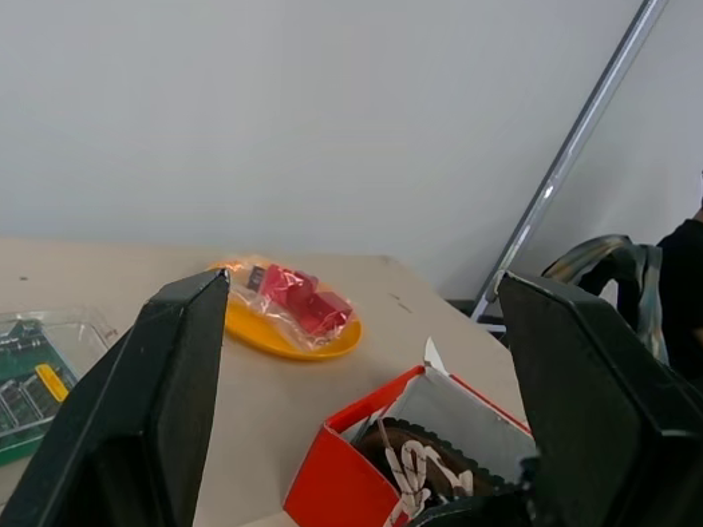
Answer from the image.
Is the camera closer to the surface at [184, 324] than to the surface at [272, 359]? Answer: yes
How much further away from here is the dark brown shoes seen at [414, 458] than the surface at [534, 306]? Answer: Around 236 millimeters deeper.
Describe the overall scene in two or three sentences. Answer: Two dark gripper fingers frame a beige tabletop against a plain pale wall. Various items are spread over the table, including a clear plastic container, an orange-yellow dish and a red box. At the right edge, part of someone or something in black can be seen beside a slanted metal pole.
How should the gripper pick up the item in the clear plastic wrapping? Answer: Gently, without tearing the plastic.
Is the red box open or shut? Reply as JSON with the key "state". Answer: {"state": "open"}
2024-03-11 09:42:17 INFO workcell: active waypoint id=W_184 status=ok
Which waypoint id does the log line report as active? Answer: The active waypoint id is W_184.
From this vantage point, how far off is the surface at [23, 337]? Answer: Depth: 371 millimeters.
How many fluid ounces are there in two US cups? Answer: 16 fluid ounces
